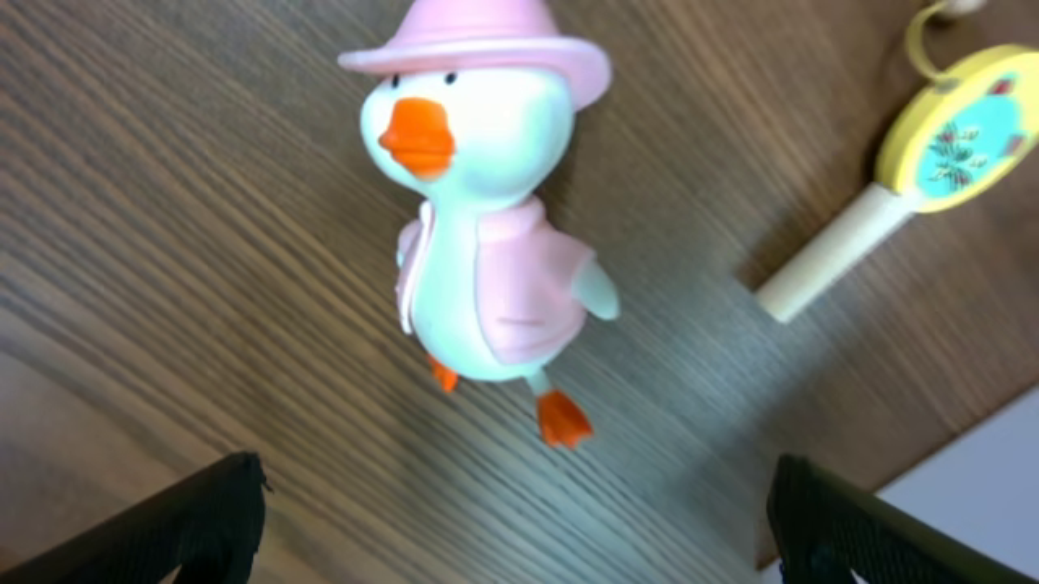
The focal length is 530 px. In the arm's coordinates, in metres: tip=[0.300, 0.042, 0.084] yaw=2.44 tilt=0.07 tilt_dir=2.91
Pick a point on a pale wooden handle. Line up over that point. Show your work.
Pale wooden handle: at (882, 210)
Going straight down, the gripper lands at: (507, 350)
Offset right in the picture ≈ 0.119 m
Offset up in the picture ≈ 0.027 m
Picture right, in the arm's axes = (cos(yaw), sin(yaw)) = (cos(2.44), sin(2.44)) = (-0.764, 0.645)
Picture up, in the arm's axes = (-sin(yaw), cos(yaw)) = (-0.645, -0.764)
Move = offset right × picture right + offset up × picture up = 0.119 × (-0.764, 0.645) + 0.027 × (-0.645, -0.764) = (-0.108, 0.056) m
New position = tip + move = (0.300, 0.042) + (-0.108, 0.056) = (0.192, 0.098) m
Distance to move = √((-0.108)² + 0.056²) = 0.122 m
Already lined up (within 0.02 m)? 0.122 ≥ 0.02, so no
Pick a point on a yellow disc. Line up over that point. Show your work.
Yellow disc: at (961, 138)
Going straight down, the gripper lands at: (507, 350)
Offset right in the picture ≈ 0.135 m
Offset up in the picture ≈ 0.050 m
Picture right, in the arm's axes = (cos(yaw), sin(yaw)) = (cos(2.44), sin(2.44)) = (-0.764, 0.645)
Picture up, in the arm's axes = (-sin(yaw), cos(yaw)) = (-0.645, -0.764)
Move = offset right × picture right + offset up × picture up = 0.135 × (-0.764, 0.645) + 0.050 × (-0.645, -0.764) = (-0.135, 0.049) m
New position = tip + move = (0.300, 0.042) + (-0.135, 0.049) = (0.165, 0.091) m
Distance to move = √((-0.135)² + 0.049²) = 0.144 m
Already lined up (within 0.02 m)? 0.144 ≥ 0.02, so no
